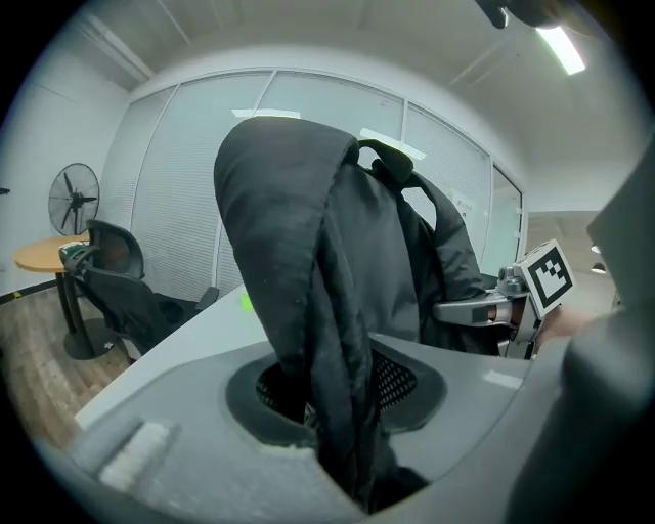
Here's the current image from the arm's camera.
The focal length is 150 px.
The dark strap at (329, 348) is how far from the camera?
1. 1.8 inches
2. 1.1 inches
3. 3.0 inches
3.
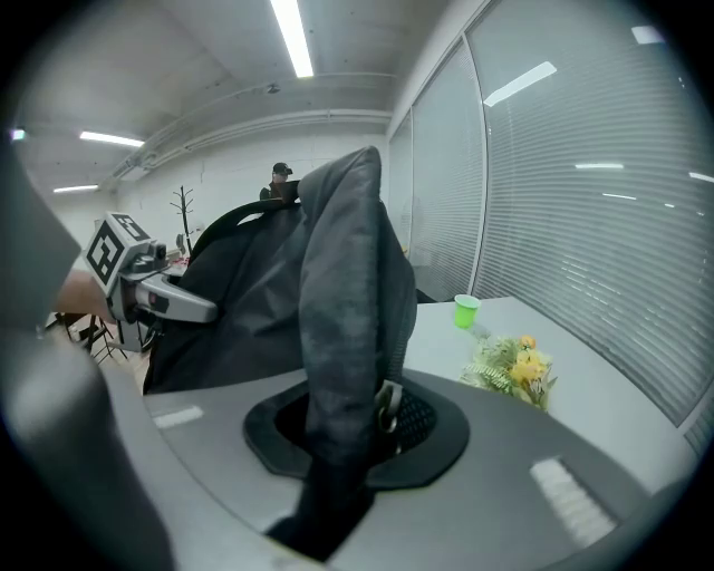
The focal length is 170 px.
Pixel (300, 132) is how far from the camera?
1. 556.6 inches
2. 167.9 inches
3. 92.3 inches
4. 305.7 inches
3.
